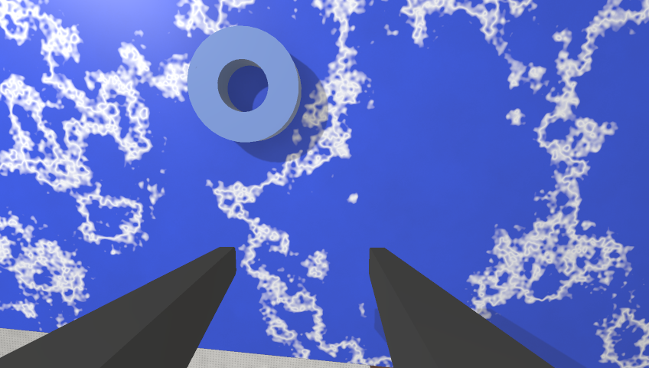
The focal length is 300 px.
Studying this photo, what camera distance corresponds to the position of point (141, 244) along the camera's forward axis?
0.750 ft

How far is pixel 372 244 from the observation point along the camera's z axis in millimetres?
226

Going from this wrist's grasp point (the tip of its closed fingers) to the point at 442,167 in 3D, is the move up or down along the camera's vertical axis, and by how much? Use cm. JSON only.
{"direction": "up", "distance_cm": 4.8}

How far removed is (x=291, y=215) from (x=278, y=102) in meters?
0.082

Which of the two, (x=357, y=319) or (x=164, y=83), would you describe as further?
(x=357, y=319)

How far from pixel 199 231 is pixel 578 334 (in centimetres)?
30.4

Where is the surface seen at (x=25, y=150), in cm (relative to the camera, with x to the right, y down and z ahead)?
(-21.6, -2.4, 21.8)

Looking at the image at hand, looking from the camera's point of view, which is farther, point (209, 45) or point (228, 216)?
point (228, 216)

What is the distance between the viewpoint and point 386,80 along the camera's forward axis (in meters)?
0.206

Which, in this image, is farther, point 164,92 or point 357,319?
point 357,319

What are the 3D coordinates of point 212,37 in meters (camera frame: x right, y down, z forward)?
(-0.069, -0.089, 0.185)

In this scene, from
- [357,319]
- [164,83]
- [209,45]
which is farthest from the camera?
[357,319]

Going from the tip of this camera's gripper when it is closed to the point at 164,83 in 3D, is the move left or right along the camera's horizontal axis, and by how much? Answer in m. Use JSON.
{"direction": "left", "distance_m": 0.100}

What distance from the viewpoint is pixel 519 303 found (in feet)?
0.760

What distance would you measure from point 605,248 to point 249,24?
0.301 m

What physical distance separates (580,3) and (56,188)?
0.384 metres

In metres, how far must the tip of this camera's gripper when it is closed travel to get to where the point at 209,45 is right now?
0.142

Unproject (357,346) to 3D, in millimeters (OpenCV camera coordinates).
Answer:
(26, 130, 240)

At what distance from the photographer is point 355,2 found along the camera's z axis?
0.198 m

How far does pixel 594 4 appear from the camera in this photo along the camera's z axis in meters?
0.195

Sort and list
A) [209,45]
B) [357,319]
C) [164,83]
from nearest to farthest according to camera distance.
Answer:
[209,45] < [164,83] < [357,319]

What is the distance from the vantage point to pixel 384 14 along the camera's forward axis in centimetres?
19.9

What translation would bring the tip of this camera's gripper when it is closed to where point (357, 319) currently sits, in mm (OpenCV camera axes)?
(37, 70, 93)

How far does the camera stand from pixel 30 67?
0.208 meters

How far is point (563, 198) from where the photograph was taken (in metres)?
0.217

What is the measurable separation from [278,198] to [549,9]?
221 mm

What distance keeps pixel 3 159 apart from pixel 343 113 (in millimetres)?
249
